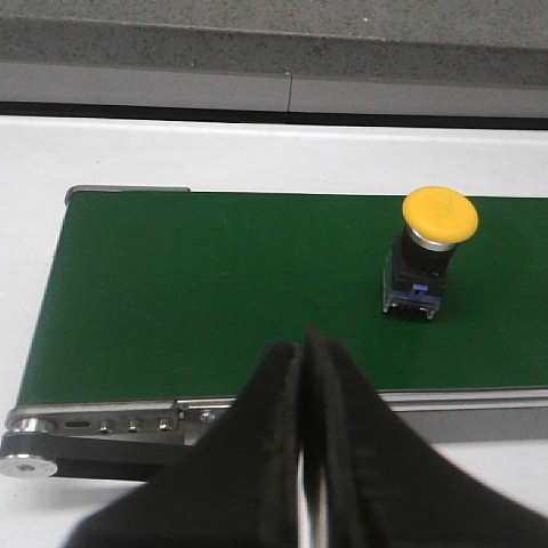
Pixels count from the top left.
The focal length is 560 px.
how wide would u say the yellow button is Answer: approximately 3.8 cm
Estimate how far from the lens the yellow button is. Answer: approximately 28.7 cm
